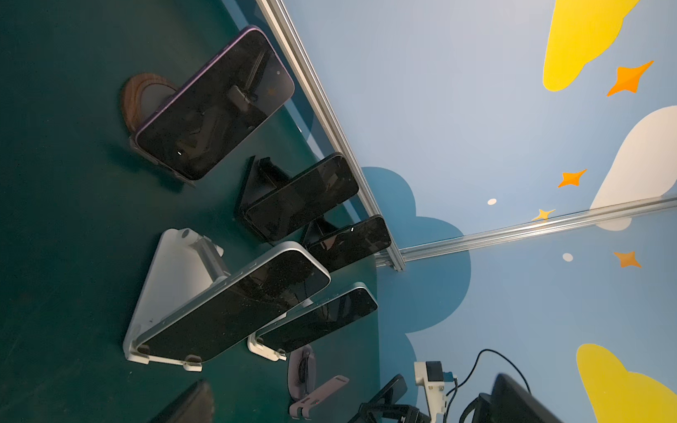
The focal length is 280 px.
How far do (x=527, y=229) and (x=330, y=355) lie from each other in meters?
0.709

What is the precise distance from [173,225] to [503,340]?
0.807 metres

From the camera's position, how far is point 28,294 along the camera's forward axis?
17.9cm

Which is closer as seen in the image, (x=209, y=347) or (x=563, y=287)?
(x=209, y=347)

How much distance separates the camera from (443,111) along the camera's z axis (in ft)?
1.848

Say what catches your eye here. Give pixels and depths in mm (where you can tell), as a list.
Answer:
- phone (383, 400)
- lilac stand (304, 379): 416 mm

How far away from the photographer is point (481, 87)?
522mm

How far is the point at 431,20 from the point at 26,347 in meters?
0.567

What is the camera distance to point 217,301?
8.17 inches

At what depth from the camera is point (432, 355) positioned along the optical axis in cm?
75.9

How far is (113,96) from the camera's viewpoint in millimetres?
253

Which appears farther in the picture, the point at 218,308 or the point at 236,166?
the point at 236,166

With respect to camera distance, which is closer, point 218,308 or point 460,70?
point 218,308

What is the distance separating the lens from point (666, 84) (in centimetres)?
49.4

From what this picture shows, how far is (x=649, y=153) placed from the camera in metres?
0.610

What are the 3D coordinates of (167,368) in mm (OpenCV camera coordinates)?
(-147, 127, 243)

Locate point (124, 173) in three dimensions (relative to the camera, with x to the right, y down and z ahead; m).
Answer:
(-0.182, -0.030, 0.247)

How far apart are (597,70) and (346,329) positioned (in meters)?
0.667
